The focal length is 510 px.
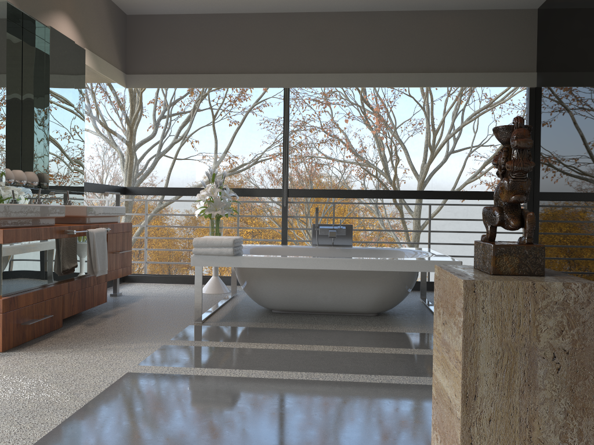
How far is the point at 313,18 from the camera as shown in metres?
5.57

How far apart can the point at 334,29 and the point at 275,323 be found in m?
3.36

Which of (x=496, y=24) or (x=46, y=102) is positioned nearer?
(x=46, y=102)

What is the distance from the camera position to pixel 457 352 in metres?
1.14

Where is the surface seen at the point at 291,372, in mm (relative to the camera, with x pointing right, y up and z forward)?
(-29, -807, 2665)

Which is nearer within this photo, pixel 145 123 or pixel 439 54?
pixel 439 54

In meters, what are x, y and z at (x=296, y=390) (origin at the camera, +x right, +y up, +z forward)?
(0.00, -0.81, 2.40)

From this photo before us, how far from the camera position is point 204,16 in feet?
18.6

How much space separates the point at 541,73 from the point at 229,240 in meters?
3.73

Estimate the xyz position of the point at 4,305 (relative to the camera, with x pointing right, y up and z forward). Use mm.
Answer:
(-1683, -509, 2965)

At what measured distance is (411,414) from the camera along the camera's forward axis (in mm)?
2145

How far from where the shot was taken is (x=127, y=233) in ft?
15.3

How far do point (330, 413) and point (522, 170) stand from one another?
1.37 m

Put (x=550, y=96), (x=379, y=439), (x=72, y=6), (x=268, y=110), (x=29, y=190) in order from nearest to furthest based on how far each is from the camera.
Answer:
1. (x=379, y=439)
2. (x=29, y=190)
3. (x=72, y=6)
4. (x=550, y=96)
5. (x=268, y=110)

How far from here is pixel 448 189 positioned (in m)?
7.21

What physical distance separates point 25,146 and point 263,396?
3.12 m

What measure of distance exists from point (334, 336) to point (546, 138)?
3203 mm

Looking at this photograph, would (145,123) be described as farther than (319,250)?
Yes

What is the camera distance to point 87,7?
4837mm

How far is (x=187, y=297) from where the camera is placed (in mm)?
4894

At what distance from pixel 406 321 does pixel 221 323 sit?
1.40 meters

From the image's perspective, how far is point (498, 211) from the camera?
1253 millimetres

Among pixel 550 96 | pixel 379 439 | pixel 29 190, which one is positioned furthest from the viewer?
pixel 550 96
